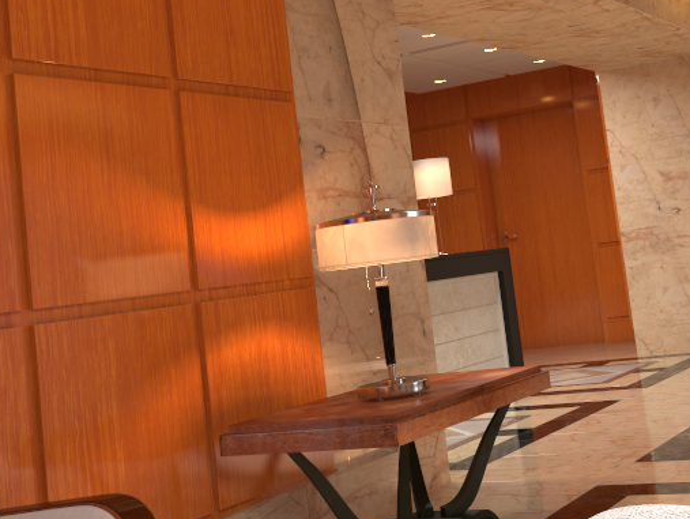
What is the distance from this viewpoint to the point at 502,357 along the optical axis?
10434mm

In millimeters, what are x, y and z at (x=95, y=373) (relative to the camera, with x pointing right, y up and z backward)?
(-807, -365, -4144)

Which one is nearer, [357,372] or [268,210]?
[268,210]

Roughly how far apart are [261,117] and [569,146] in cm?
888

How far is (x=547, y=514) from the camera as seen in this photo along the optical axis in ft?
16.6

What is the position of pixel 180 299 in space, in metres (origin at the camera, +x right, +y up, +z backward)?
(-0.60, -0.14, -4.56)

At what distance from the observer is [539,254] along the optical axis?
13.7 meters

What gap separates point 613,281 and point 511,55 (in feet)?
10.1

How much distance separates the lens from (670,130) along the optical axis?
1109 centimetres

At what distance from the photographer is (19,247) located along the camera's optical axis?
3.95 m

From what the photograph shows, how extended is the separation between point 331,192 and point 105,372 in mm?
1657

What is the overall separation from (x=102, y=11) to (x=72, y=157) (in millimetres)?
561

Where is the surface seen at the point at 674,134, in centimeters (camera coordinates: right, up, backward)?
(309, 116, -1107)

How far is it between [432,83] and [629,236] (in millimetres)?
2623

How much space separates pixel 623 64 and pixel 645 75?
9.6 inches

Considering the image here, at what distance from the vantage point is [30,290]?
12.9ft

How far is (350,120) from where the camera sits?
5720 mm

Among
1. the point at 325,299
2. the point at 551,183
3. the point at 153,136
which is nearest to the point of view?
the point at 153,136

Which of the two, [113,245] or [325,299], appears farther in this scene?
[325,299]

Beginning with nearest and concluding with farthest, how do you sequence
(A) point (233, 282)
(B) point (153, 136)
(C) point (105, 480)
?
(C) point (105, 480)
(B) point (153, 136)
(A) point (233, 282)

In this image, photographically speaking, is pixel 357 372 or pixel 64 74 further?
pixel 357 372

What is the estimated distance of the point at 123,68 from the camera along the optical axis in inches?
172

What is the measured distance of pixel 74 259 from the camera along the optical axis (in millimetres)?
4106
